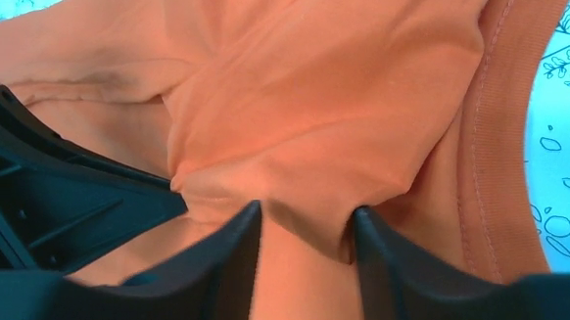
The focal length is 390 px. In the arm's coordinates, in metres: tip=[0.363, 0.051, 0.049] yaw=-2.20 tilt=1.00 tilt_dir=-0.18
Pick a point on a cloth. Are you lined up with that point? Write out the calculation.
Cloth: pixel (336, 81)
Where the gripper would land if it went straight down: (316, 206)
Offset right in the image ≈ 0.001 m
Offset up in the image ≈ 0.053 m
Image right, in the arm's axes = (cos(yaw), sin(yaw)) = (cos(-2.20), sin(-2.20)) = (-0.589, -0.808)
Image up, in the arm's axes = (-sin(yaw), cos(yaw)) = (0.808, -0.589)
Move = offset right × image right + offset up × image up = 0.001 × (-0.589, -0.808) + 0.053 × (0.808, -0.589) = (0.042, -0.032) m
Target = tip + move = (0.363, 0.051) + (0.042, -0.032) = (0.405, 0.019) m
Length of the move = √(0.042² + (-0.032)²) = 0.053 m
Lined up (within 0.02 m)? 0.053 ≥ 0.02, so no
